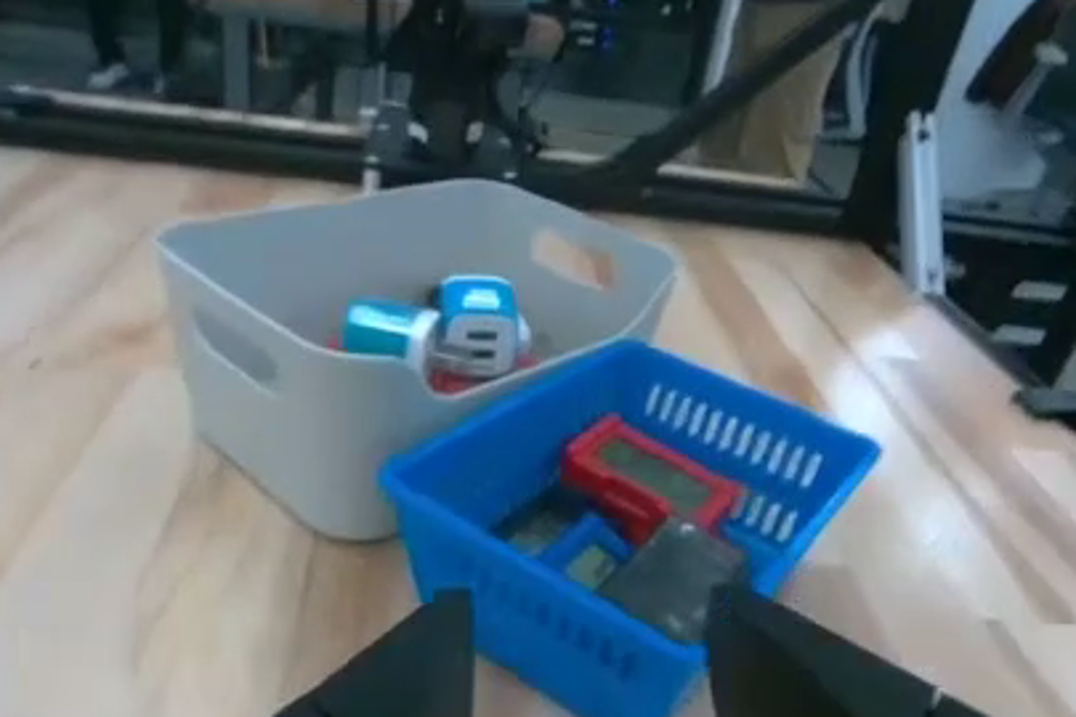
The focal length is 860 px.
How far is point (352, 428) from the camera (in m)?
0.287
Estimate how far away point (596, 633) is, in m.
0.231
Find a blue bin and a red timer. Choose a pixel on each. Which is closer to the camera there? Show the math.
Blue bin: pixel (556, 636), depth ≈ 24.6 cm
Red timer: pixel (644, 481), depth ≈ 32.5 cm
Comparison: 24.6 < 32.5
Closer to the camera: blue bin
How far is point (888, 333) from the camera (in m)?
0.573
